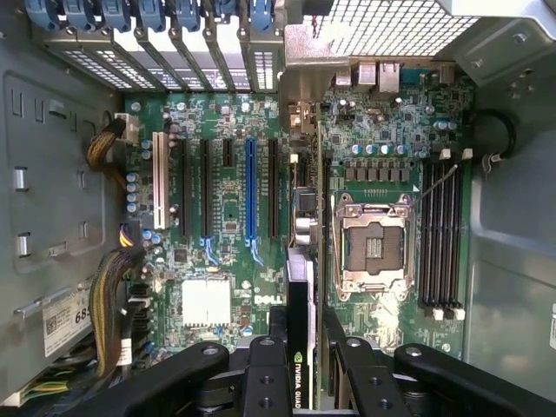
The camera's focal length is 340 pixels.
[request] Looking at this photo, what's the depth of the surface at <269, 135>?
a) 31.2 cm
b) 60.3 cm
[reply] a) 31.2 cm
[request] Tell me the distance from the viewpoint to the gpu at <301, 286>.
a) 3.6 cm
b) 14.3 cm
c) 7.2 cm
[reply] b) 14.3 cm
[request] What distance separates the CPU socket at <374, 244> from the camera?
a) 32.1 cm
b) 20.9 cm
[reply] a) 32.1 cm
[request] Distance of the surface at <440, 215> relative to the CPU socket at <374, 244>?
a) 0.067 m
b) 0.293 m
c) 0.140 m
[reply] a) 0.067 m
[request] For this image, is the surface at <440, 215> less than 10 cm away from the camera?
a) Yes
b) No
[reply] b) No
